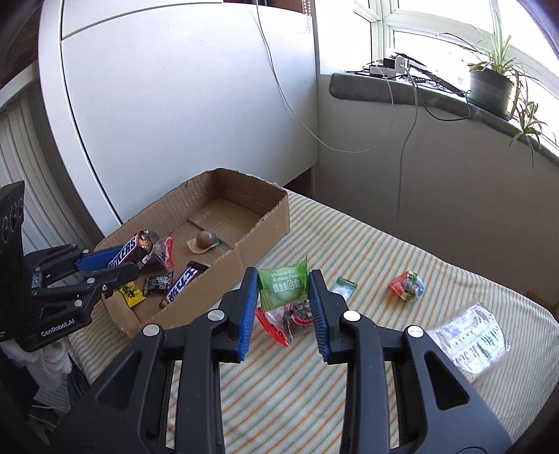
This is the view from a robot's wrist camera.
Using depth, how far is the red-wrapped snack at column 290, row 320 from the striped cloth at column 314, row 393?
around 79 mm
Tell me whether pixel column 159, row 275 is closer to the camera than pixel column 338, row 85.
yes
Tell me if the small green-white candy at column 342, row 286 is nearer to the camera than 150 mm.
no
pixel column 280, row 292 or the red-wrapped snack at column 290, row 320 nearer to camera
pixel column 280, row 292
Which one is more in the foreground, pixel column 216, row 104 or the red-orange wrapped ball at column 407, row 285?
the red-orange wrapped ball at column 407, row 285
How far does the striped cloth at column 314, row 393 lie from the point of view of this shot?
around 149 mm
